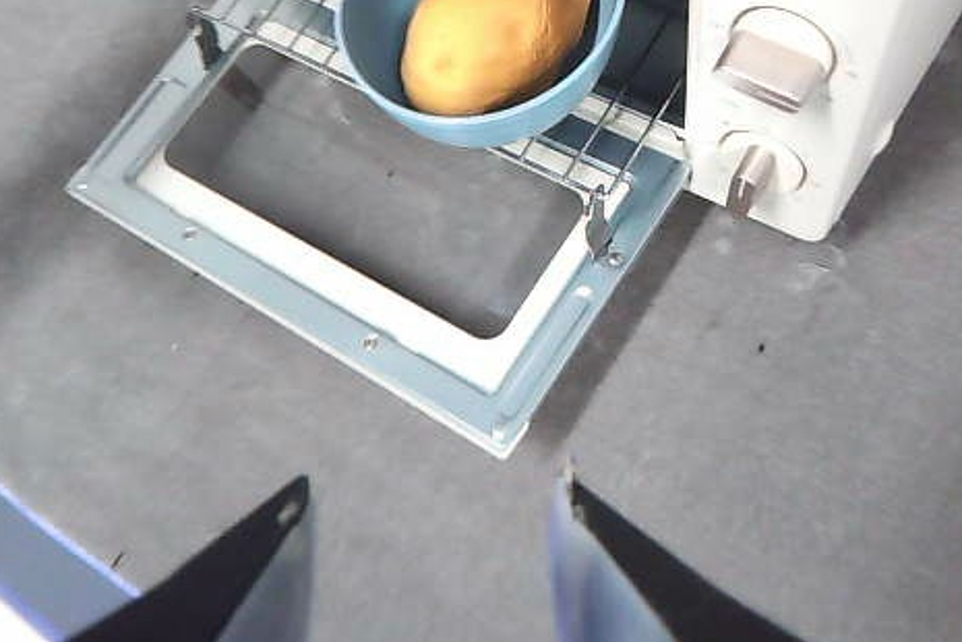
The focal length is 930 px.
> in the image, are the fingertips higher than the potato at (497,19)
No.
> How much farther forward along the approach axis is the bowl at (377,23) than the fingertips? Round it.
13 in.
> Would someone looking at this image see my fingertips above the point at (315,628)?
Yes.
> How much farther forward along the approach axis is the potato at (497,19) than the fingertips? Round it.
11 in.
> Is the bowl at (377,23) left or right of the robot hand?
Left.
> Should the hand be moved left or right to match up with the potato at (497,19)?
Right.
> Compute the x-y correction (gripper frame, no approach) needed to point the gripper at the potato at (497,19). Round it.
Right: 1 in; up: 2 in.
